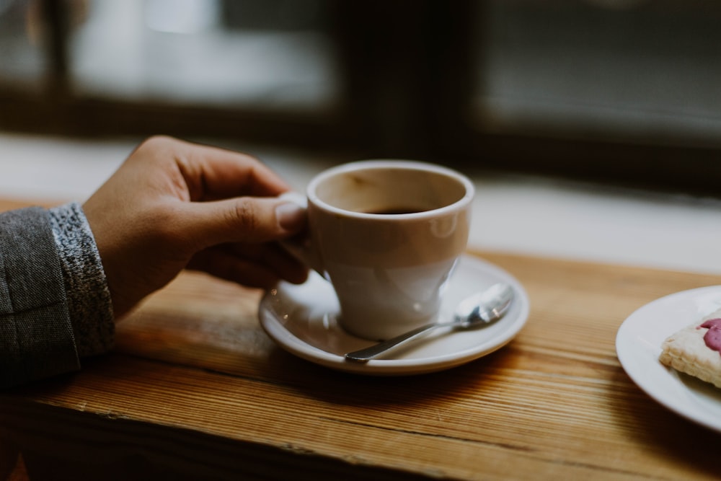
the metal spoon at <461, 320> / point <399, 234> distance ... 2.7 inches
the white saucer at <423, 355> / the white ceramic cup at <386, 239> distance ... 2.4 inches
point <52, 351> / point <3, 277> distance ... 1.7 inches
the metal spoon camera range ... 21.6 inches
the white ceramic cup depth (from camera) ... 20.1 inches
